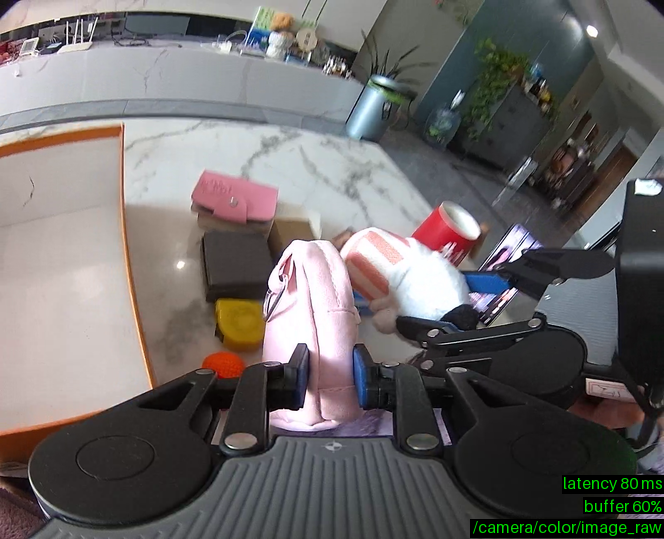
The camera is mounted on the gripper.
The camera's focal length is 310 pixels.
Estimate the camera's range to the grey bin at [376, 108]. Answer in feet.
5 feet
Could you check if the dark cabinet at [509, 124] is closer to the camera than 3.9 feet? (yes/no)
no
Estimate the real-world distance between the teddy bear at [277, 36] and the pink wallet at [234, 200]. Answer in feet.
5 feet
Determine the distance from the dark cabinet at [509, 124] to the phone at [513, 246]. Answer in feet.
10 feet
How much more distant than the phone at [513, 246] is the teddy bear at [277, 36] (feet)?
3 feet
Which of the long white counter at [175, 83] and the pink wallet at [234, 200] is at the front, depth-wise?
the pink wallet
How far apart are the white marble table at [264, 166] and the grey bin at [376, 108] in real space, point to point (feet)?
5 feet
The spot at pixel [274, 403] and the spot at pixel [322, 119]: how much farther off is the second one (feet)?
6 feet
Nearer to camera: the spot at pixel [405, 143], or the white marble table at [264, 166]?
the white marble table at [264, 166]
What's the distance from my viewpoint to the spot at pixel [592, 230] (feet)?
11 feet
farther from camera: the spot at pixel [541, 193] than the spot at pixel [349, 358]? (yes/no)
yes
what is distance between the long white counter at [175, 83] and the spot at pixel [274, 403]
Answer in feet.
6 feet
